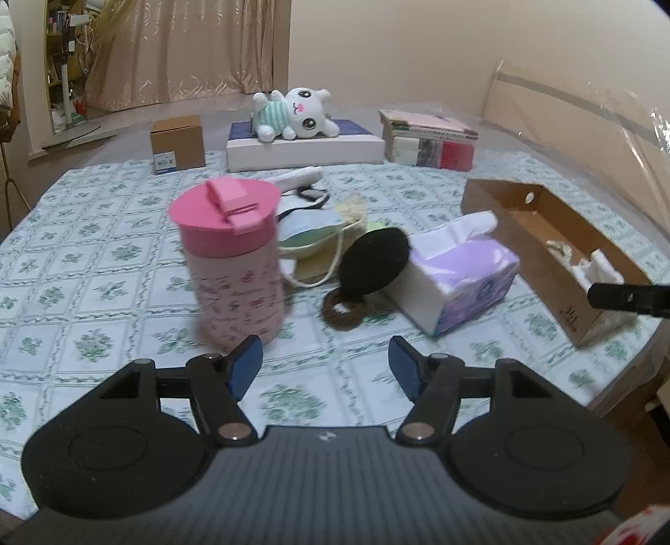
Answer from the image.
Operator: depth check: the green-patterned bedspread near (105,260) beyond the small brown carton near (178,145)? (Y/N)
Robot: N
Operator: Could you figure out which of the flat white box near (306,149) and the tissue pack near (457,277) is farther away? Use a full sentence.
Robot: Of the flat white box near (306,149) and the tissue pack near (457,277), the one with the larger depth is the flat white box.
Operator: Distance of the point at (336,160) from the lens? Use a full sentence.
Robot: From where the picture was taken, the point at (336,160) is about 66.5 centimeters away.
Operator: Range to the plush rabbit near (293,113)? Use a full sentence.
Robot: Along the camera's viewing axis, the plush rabbit near (293,113) is 60.4 centimeters out.
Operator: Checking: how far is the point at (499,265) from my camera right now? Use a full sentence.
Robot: The camera's distance to the point at (499,265) comes out to 29.6 centimeters.
